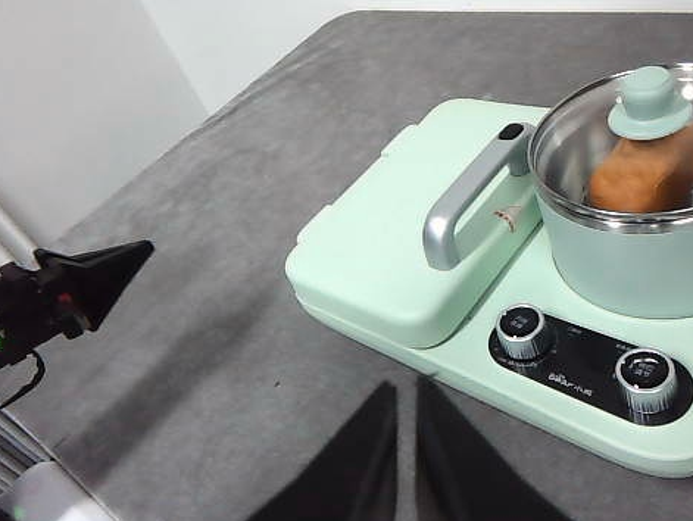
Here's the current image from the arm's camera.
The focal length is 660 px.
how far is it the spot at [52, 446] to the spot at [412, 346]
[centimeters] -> 36.4
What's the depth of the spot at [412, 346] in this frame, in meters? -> 0.476
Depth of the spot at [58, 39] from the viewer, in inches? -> 55.0
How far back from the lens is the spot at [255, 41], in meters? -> 1.348
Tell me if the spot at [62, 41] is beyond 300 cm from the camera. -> No.
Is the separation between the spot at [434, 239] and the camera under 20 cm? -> No.
